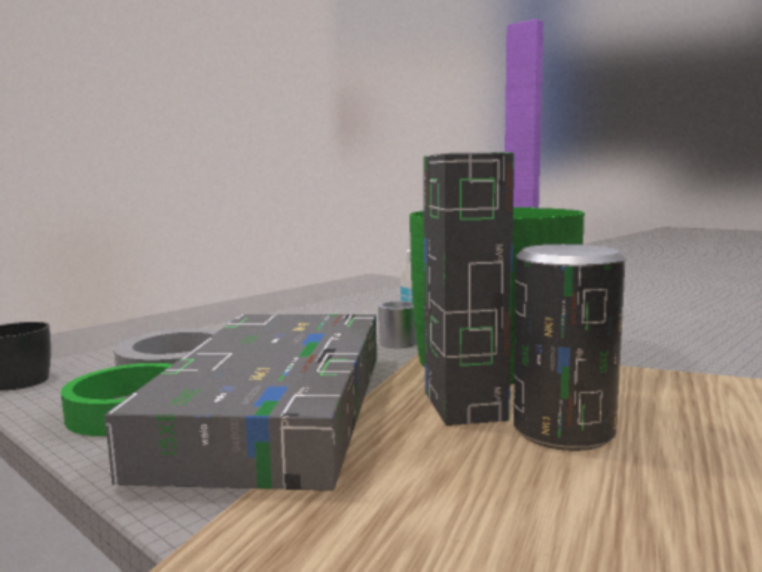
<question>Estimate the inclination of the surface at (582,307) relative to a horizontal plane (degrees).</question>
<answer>90 degrees</answer>
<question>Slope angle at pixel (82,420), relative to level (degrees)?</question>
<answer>90 degrees</answer>
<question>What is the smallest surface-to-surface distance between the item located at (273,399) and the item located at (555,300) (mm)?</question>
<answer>107 millimeters</answer>
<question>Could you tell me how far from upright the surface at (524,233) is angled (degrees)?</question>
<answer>0 degrees</answer>
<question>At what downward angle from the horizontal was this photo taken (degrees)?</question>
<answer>10 degrees</answer>
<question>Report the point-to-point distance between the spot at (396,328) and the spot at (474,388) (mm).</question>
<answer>202 millimeters</answer>
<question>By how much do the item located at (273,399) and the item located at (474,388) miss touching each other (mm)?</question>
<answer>47 millimeters</answer>
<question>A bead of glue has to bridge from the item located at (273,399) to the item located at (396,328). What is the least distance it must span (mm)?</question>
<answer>44 millimeters</answer>
